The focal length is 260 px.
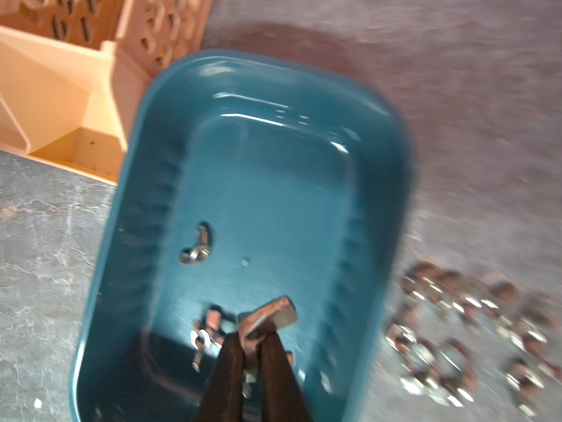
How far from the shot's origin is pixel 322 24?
21.9 centimetres

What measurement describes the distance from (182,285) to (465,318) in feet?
0.717

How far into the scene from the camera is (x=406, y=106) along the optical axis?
221mm

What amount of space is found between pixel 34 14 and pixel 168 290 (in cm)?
20.8

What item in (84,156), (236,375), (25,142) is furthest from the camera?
(84,156)

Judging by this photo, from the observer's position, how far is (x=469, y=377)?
21.7cm

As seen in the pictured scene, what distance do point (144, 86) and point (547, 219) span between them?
295mm

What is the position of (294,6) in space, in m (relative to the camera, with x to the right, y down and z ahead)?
(0.010, -0.161, 0.218)

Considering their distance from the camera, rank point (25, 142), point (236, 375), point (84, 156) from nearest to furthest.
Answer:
point (236, 375), point (25, 142), point (84, 156)

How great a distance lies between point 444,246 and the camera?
0.216 meters

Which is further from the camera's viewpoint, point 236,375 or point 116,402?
point 116,402

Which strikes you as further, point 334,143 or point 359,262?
point 334,143

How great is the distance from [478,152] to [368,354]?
0.167 m

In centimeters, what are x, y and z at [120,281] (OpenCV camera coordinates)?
(-11.0, 4.5, 16.8)

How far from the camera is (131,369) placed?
0.196 m

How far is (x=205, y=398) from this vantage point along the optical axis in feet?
0.217

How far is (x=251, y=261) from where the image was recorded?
0.216 meters

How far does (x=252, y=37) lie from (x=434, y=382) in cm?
29.0

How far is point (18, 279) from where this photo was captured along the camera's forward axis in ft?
0.704

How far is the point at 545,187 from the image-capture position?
0.217 meters

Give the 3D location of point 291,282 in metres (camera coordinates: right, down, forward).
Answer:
(0.007, 0.053, 0.216)

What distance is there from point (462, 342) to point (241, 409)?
0.207 metres

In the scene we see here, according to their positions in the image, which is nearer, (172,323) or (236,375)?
(236,375)
